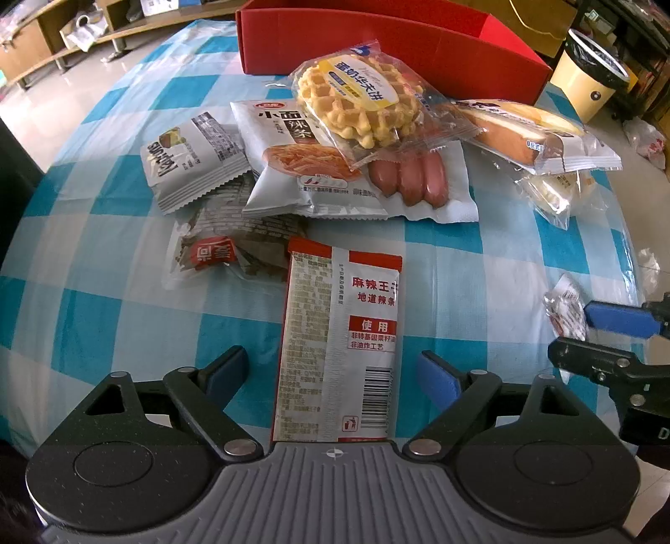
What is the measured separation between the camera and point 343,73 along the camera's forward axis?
0.543ft

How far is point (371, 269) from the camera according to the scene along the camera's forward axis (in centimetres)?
16.1

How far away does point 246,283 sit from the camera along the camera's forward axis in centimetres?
16.5

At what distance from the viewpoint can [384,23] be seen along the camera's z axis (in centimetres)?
18.3

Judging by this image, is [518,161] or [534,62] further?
[534,62]

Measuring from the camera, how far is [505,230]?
0.193 metres

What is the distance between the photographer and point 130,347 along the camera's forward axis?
0.147m

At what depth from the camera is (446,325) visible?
0.547 feet

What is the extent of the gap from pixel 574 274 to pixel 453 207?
11.6 cm

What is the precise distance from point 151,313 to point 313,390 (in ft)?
0.330

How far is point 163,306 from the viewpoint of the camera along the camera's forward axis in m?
0.157

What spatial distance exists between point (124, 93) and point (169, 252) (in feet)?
0.732

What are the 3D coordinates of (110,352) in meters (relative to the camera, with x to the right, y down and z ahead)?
(-0.130, 0.040, 0.145)

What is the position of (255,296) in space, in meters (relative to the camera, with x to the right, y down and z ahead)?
(-0.042, 0.007, 0.164)

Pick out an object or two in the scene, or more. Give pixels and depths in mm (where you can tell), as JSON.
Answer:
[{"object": "white pillow bag", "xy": [293, 159], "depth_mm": 144}, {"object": "clear-wrapped round yellow waffle", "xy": [360, 101]}, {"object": "flat red-and-white foil snack packet", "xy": [339, 335], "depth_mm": 146}]

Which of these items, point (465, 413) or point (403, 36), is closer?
point (465, 413)

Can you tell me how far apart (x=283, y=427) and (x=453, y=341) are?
10.1cm

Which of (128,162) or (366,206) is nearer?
(366,206)
